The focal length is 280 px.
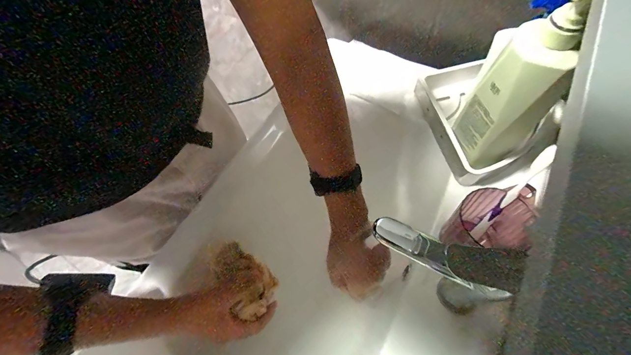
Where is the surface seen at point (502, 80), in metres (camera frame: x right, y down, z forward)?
(0.221, -0.114, 0.331)

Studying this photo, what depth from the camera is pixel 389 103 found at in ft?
1.84

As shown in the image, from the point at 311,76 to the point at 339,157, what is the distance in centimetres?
10.9

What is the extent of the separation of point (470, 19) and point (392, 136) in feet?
0.76

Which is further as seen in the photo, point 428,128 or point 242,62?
point 242,62

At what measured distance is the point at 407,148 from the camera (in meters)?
0.56

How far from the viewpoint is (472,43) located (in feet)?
1.58

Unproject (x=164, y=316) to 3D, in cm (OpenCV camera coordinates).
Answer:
(-19.0, 17.4, 35.3)

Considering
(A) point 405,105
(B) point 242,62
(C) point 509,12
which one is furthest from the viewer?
(B) point 242,62

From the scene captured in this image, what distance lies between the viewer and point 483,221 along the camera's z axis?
0.37 m

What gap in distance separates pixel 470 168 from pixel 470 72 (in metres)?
0.21

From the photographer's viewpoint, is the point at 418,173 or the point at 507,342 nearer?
the point at 507,342

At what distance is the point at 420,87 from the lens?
0.54 metres

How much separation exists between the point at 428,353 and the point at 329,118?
0.34m

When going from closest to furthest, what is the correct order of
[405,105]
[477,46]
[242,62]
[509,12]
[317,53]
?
[317,53] < [509,12] < [477,46] < [405,105] < [242,62]

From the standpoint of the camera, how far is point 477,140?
15.80 inches

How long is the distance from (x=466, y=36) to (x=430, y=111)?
0.458ft

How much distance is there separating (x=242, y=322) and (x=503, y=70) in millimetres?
462

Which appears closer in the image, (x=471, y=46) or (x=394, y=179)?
(x=471, y=46)

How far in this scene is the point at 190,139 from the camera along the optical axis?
1.429ft

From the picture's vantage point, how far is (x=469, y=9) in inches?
18.30

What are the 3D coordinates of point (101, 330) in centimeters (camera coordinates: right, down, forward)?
(-23.4, 16.8, 30.8)

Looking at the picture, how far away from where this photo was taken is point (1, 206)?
12.28 inches
